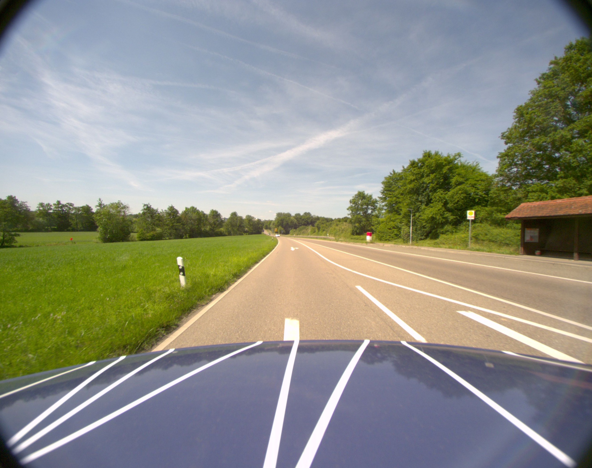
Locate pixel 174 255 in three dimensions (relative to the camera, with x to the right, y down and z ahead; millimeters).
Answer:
(-9027, 1402, 15332)

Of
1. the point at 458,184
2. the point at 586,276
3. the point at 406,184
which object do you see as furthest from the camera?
the point at 406,184

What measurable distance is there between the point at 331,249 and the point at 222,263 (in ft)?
40.0

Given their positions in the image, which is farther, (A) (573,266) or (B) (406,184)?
(B) (406,184)

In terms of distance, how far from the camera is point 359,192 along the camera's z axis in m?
40.0

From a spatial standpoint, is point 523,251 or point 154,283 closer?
point 154,283

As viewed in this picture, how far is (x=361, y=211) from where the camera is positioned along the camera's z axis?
4017 cm

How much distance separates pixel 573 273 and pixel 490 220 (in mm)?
14499

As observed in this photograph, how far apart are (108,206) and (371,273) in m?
85.6

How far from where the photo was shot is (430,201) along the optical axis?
2690cm

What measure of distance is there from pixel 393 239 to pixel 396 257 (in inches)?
719

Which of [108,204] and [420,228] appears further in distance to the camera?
[108,204]

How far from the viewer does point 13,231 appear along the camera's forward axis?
4646 cm

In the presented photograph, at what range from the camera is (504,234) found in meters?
15.2

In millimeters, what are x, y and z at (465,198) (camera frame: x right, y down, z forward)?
(16179, -3600, 19932)

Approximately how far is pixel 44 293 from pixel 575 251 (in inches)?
825

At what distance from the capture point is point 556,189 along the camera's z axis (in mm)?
12216

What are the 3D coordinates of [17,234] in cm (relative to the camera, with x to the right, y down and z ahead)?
(-6247, -38, 4637)

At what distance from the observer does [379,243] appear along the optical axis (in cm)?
2629

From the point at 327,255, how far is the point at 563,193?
14477 mm

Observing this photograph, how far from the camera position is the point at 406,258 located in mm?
12488

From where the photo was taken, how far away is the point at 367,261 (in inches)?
460

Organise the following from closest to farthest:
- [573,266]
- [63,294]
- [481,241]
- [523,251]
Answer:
[63,294], [573,266], [523,251], [481,241]
